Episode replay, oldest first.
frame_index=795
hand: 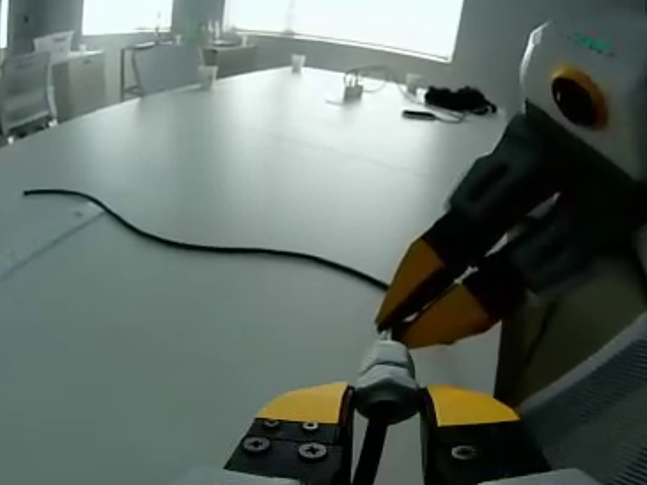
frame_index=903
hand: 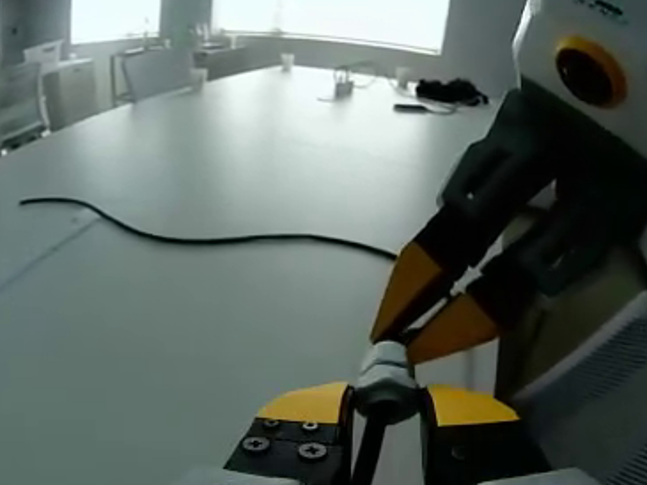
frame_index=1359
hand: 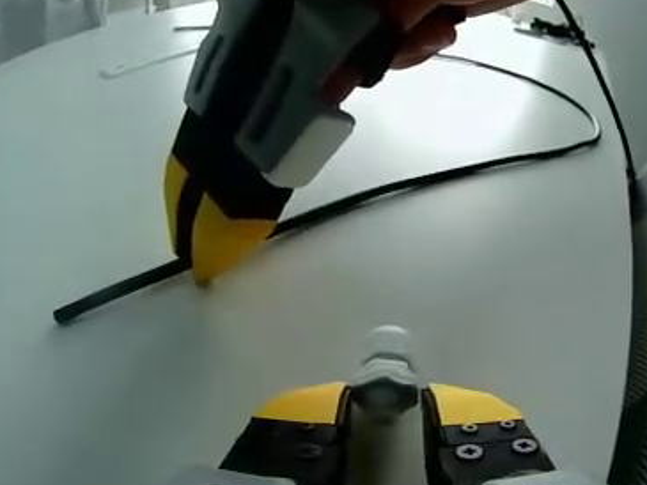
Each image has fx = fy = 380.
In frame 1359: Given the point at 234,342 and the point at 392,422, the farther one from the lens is the point at 234,342.
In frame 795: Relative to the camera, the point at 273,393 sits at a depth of 0.31 meters.
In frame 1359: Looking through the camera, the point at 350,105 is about 0.34 meters away.
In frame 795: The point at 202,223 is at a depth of 0.52 meters.
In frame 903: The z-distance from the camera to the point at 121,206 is 0.56 meters.
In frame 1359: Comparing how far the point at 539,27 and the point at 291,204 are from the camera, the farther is the point at 539,27.
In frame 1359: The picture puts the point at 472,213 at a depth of 0.22 meters.
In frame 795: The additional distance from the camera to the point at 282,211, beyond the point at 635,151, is 0.47 meters.
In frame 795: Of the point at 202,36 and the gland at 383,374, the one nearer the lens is the gland at 383,374.
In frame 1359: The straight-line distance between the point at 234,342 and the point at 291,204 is 0.10 meters.
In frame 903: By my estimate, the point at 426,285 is 0.15 meters from the camera.
